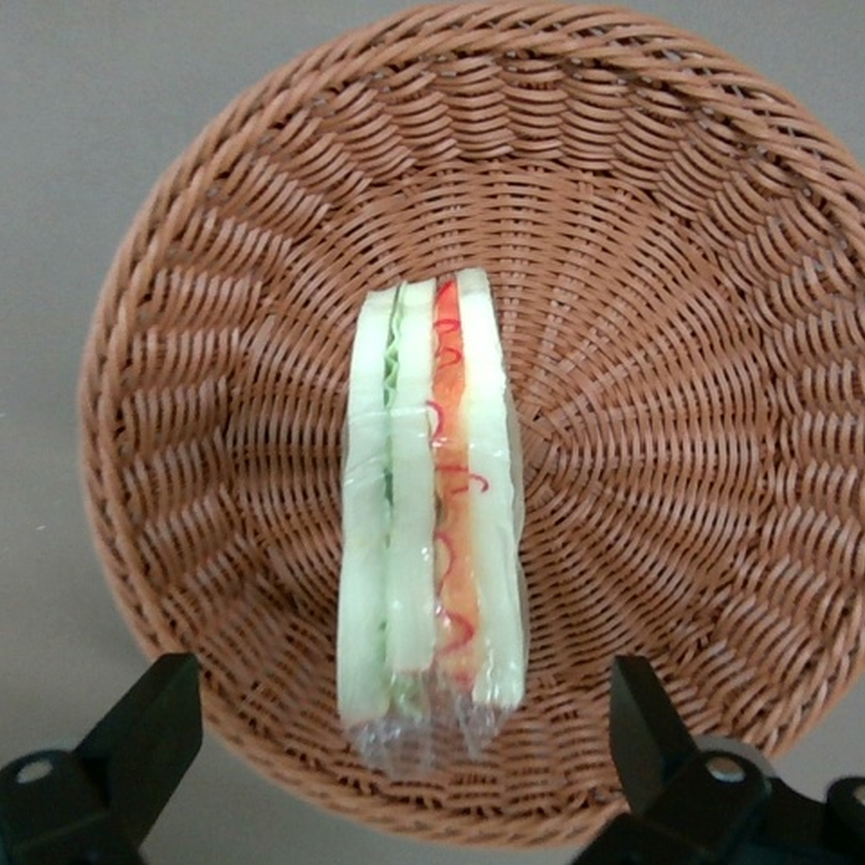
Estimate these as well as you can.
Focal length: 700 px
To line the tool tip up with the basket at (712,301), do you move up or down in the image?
up

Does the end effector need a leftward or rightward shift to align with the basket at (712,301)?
right

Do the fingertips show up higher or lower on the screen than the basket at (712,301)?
lower

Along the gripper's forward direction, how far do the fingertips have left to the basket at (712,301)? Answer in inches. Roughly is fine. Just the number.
5

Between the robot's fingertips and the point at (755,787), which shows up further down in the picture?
the point at (755,787)

